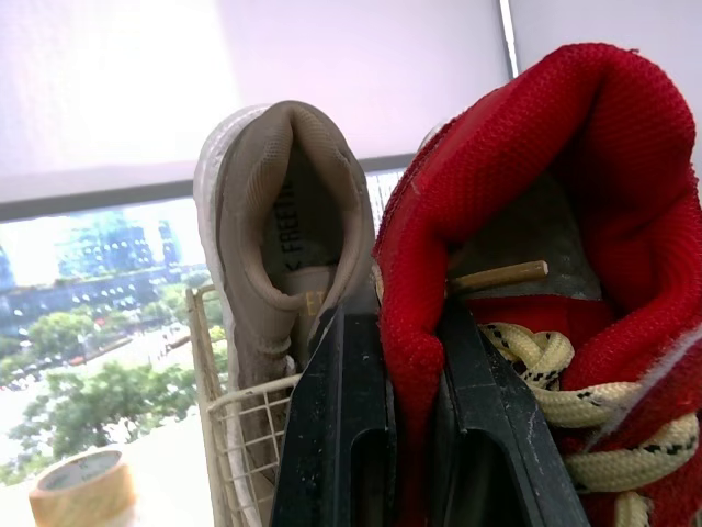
For this image, determine the depth of pixel (482, 270). I need it in inches. A rough figure will do. Use a full sentence.
As far as I can tell, pixel (482, 270) is 4 in from the camera.

Quick one: depth of pixel (373, 326), in inches? A rough figure will do. Use a full sentence.
Looking through the camera, pixel (373, 326) is about 3 in away.

What's the distance to pixel (663, 224) from the camera position, in inches? A rough figure will do. Use a full sentence.
From the viewpoint of this photo, pixel (663, 224) is 3 in away.

